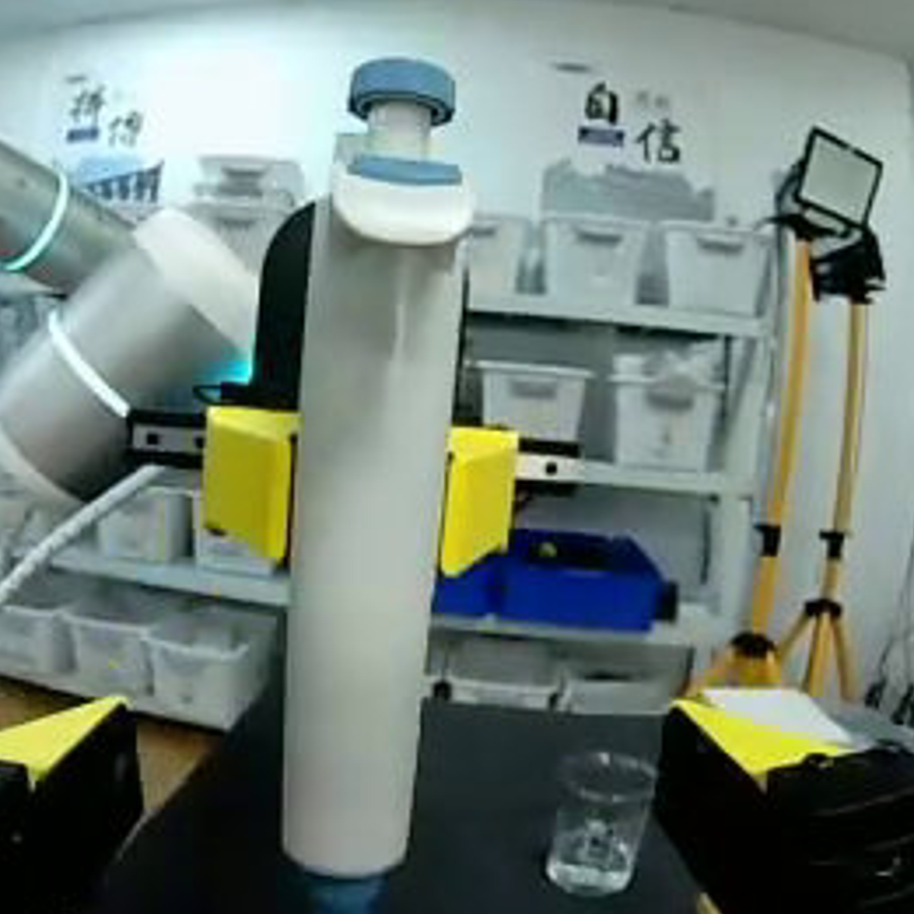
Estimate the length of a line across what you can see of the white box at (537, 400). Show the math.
Real size ≈ 25.3 cm
Endpoints: (484, 395), (582, 406)
Size in pixels = sqrt((582 - 484)^2 + (406 - 395)^2) = 99 px
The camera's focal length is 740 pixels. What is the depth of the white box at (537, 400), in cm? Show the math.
Distance = focal length * real size / size in pixels = 740 * 25.3 / 99 = 189.1 cm
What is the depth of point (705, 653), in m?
2.149
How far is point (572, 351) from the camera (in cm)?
223.8
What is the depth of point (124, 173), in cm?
256.0
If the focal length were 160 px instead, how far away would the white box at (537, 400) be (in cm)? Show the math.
Distance = focal length * real size / size in pixels = 160 * 25.3 / 99 = 40.9 cm
